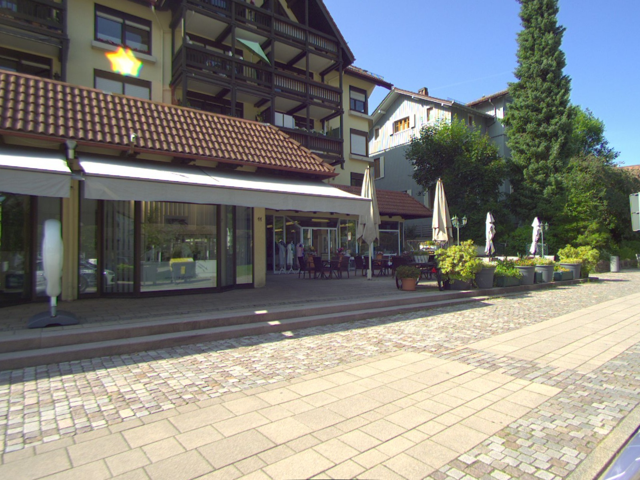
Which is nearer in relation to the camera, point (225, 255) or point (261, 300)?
point (261, 300)

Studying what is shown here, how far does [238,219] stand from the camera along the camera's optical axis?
36.9ft

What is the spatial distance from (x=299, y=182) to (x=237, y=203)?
289cm

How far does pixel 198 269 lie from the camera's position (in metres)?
9.84

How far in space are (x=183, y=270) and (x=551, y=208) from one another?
65.7 feet

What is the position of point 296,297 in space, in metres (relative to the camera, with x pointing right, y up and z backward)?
(-0.56, -1.29, -9.42)

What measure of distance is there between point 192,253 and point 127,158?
265 centimetres

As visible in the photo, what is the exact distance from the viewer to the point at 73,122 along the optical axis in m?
7.74

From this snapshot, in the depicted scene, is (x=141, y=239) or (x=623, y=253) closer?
(x=141, y=239)

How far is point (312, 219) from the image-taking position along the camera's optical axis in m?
21.8

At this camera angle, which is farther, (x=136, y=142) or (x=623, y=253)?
(x=623, y=253)

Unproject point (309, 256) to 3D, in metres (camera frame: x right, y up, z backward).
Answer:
(-0.48, -0.74, -18.88)

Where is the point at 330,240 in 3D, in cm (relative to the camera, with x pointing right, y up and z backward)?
(61, -2, -2338)

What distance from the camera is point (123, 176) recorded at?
6.42 m

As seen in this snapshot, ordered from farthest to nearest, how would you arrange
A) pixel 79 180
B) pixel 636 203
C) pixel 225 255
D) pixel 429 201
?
1. pixel 429 201
2. pixel 636 203
3. pixel 225 255
4. pixel 79 180

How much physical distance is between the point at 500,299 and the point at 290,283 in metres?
6.62

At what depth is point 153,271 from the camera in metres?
9.25

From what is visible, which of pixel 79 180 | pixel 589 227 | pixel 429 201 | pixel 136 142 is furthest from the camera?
pixel 429 201

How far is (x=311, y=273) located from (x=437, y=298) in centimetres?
699

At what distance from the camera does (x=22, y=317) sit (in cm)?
671

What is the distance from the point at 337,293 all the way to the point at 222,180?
13.1 ft

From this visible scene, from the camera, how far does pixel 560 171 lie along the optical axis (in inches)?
914

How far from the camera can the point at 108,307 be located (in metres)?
7.70
